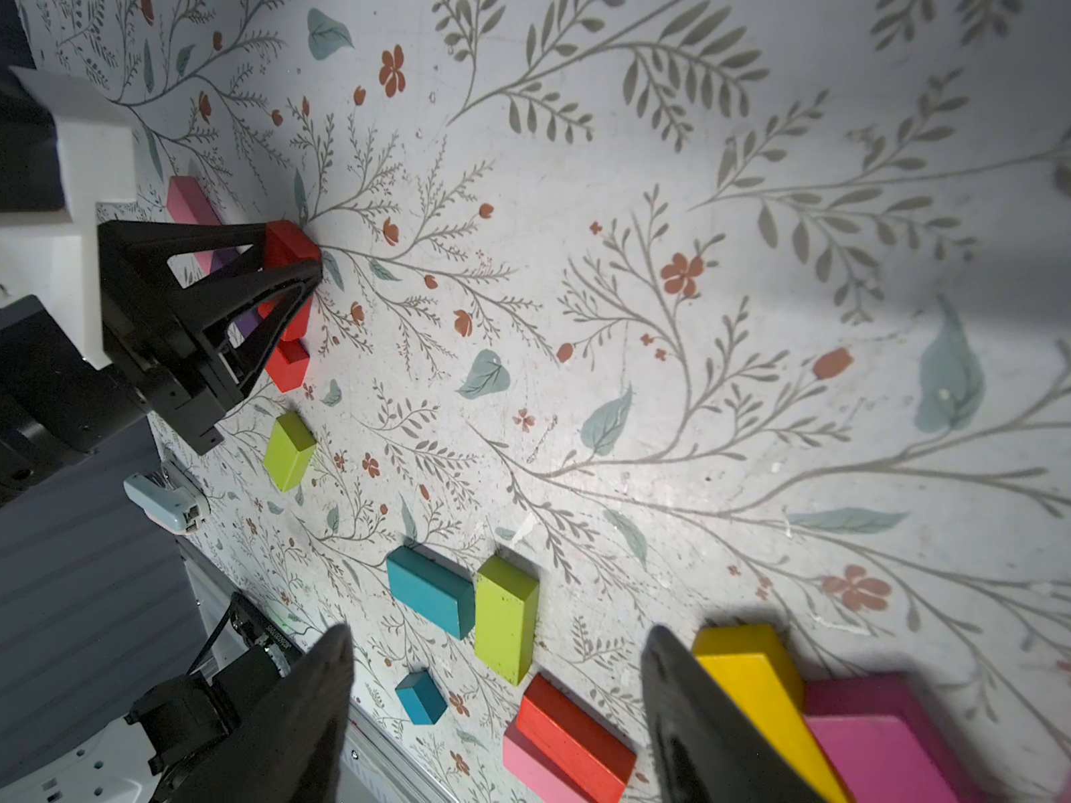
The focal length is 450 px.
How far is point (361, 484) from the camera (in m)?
0.30
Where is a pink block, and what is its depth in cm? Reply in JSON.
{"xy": [889, 754], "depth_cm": 13.5}
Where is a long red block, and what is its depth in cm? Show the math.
Pixel: (554, 723)
Opposite edges: (555, 764), (593, 719)
Size in the image = √((593 - 555)² + (764 - 719)²) = 59 px
Actual size ≈ 3.2 cm
Depth = focal length · actual size / size in the image = 450 · 3.2 / 59 = 24.4 cm
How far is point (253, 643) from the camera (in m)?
0.54
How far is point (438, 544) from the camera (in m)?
0.27
